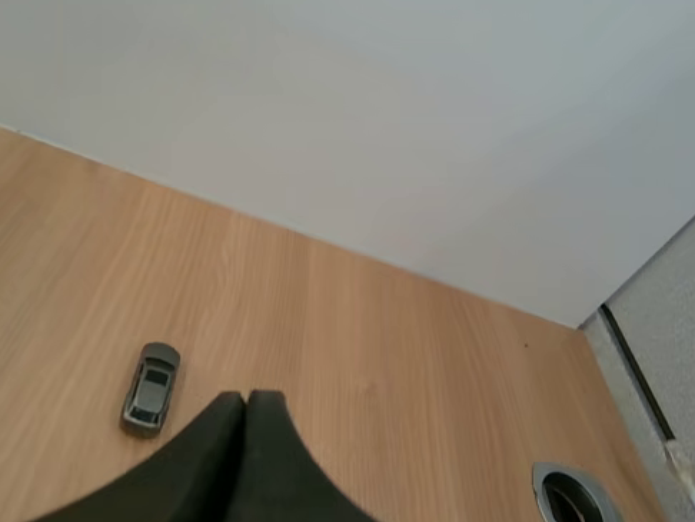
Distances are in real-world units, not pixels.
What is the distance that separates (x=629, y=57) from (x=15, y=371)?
1.608 ft

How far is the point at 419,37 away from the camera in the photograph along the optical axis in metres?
0.425

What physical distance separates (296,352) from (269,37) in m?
0.244

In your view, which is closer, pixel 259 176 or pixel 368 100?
pixel 368 100

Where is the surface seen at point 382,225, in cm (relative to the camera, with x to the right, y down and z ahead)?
(3.3, -3.5, 54.0)

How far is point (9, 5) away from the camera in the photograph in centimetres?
40.1

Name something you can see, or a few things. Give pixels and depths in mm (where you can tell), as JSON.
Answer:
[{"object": "car", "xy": [152, 388], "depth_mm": 332}, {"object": "metal cable grommet", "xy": [577, 508]}]

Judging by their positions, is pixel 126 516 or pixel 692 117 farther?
pixel 692 117

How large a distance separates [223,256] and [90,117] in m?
0.166

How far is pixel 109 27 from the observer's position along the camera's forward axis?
0.415m

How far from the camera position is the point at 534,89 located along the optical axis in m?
0.455

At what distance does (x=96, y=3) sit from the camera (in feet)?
1.322

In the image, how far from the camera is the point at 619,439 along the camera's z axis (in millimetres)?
531

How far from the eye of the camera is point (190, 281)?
1.428 ft

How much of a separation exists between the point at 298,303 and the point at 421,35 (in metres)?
0.234

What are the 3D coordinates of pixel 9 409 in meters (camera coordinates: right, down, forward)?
(-0.195, 0.086, 0.305)

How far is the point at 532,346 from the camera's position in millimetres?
576

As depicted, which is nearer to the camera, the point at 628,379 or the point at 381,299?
the point at 381,299
